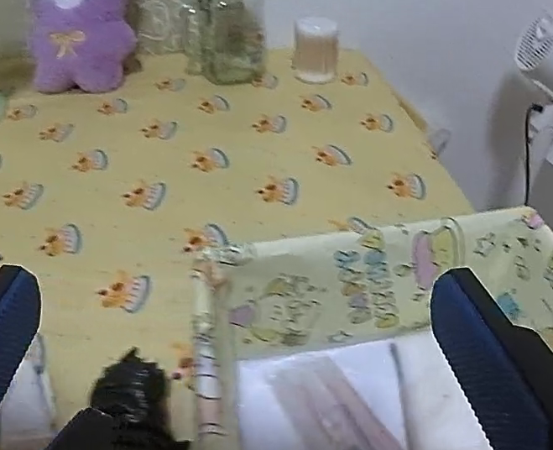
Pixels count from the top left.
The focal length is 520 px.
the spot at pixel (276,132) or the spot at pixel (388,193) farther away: The spot at pixel (276,132)
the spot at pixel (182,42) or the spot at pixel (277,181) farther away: The spot at pixel (182,42)
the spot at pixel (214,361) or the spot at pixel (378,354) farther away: The spot at pixel (378,354)
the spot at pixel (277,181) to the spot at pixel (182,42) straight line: 34 cm
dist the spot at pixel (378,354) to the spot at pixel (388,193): 19 cm
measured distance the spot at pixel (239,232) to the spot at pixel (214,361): 21 cm
